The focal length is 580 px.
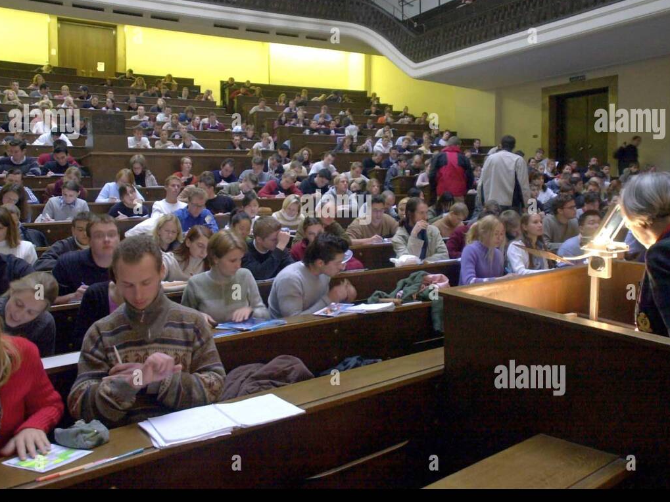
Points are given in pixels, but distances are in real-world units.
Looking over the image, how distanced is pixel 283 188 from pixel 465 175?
8.00ft

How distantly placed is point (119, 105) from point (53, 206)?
6.12 m

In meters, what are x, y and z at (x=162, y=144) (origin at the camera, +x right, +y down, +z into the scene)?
(-2.75, -1.70, 9.26)

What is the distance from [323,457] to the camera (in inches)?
83.7

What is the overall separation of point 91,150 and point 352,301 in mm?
6364

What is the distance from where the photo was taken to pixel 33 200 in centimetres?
655

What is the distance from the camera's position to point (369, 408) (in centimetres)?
224

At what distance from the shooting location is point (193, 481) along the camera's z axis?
5.99 feet

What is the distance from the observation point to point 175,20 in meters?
13.1

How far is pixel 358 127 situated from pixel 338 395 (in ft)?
35.7

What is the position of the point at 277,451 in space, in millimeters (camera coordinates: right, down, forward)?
(-197, 681, 2003)

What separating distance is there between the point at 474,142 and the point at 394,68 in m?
5.54

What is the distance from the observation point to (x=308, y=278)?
3.37 m

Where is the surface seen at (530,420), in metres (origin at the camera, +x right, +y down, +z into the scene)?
(0.65, 0.56, 1.95)

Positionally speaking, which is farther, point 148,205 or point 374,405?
point 148,205

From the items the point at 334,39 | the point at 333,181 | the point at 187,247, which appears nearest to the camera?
the point at 187,247

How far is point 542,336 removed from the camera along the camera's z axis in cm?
186

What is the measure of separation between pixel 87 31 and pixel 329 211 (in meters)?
12.6

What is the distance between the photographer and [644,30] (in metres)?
8.45

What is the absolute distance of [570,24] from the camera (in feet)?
28.8

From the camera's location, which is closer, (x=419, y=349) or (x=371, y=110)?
(x=419, y=349)
